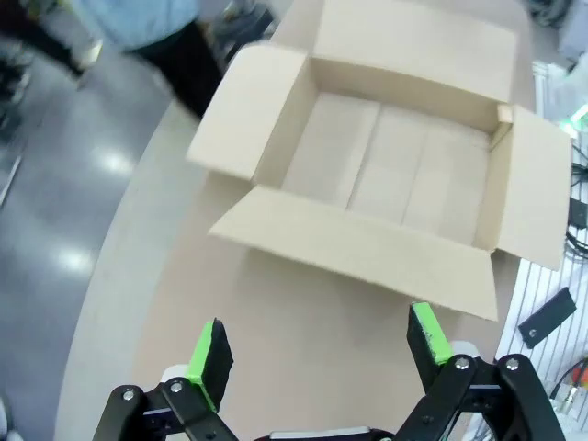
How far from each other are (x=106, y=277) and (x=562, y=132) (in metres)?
1.952

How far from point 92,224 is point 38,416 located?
1.424 meters

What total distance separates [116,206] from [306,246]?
1705mm

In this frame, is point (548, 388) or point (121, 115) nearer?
point (548, 388)

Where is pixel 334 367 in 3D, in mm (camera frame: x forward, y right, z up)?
(481, 66, -220)

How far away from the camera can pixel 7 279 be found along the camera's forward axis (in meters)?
1.831

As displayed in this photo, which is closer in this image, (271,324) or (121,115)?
(271,324)

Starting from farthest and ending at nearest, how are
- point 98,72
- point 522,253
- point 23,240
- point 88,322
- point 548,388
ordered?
point 98,72 > point 23,240 > point 88,322 > point 548,388 > point 522,253

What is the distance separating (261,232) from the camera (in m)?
0.377

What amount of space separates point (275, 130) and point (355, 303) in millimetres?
295

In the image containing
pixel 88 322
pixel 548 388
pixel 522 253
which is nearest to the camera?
pixel 522 253

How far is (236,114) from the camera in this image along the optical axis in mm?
502

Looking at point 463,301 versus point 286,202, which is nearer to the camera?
point 463,301

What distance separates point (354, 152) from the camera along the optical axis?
0.567 m

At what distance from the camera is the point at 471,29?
41.9 centimetres

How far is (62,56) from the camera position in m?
1.679

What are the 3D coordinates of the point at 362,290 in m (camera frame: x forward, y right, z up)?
(0.506, 0.110, -0.103)

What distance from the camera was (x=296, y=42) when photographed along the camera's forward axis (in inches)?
26.14

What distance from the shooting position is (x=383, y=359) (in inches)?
18.49

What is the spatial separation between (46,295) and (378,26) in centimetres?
225.7

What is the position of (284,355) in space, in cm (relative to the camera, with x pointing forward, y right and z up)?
(50.2, -1.3, -20.7)

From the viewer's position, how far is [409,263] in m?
0.356

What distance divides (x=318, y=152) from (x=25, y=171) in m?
2.684
